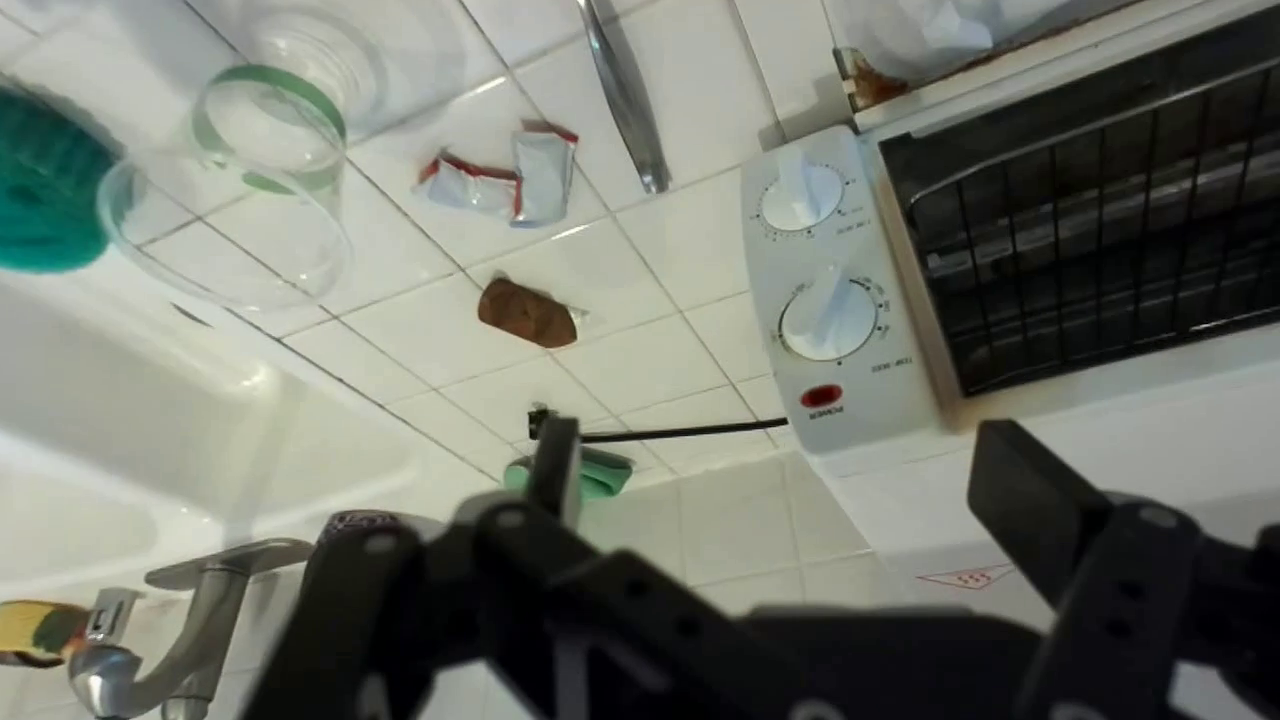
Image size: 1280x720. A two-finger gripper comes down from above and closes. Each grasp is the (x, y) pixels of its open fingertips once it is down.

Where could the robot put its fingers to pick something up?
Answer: [[468, 291], [584, 326]]

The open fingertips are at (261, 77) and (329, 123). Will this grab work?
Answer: No

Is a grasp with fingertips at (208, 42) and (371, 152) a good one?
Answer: Yes

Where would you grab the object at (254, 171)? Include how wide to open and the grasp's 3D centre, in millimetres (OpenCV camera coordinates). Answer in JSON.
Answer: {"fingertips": [[178, 67], [373, 151]], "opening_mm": 90, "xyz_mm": [-177, -123, 361]}

